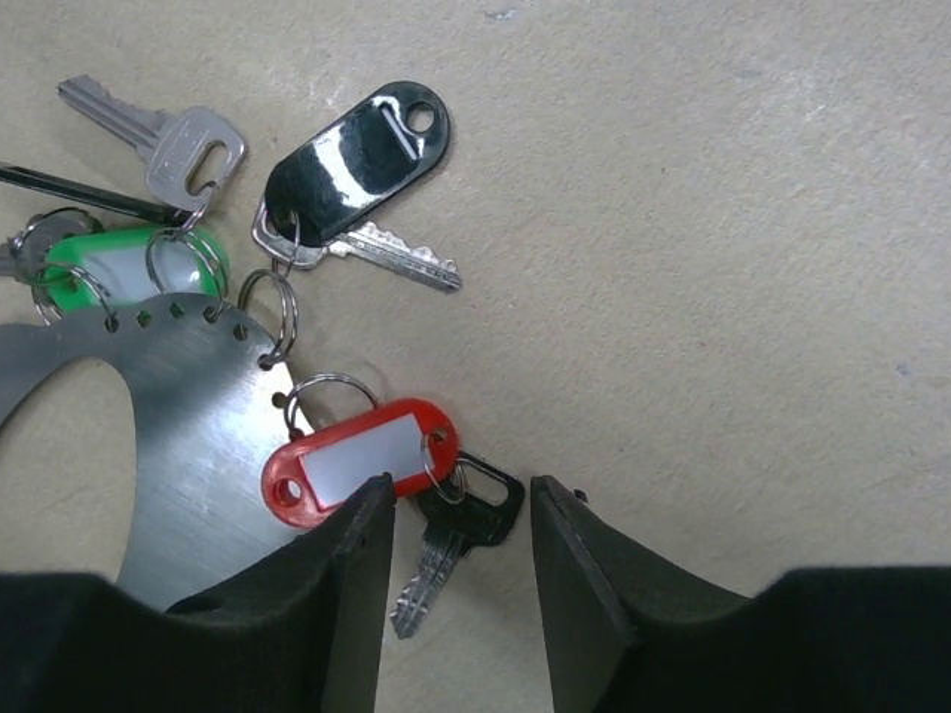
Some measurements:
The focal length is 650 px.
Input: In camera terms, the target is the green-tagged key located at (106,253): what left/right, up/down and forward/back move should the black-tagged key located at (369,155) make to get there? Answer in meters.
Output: Left by 0.068 m, then down by 0.020 m, then forward by 0.012 m.
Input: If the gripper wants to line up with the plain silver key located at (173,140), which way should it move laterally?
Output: Left.
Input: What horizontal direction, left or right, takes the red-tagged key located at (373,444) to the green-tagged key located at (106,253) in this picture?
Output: Left.
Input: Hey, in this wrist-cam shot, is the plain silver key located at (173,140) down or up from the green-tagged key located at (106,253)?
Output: Up.
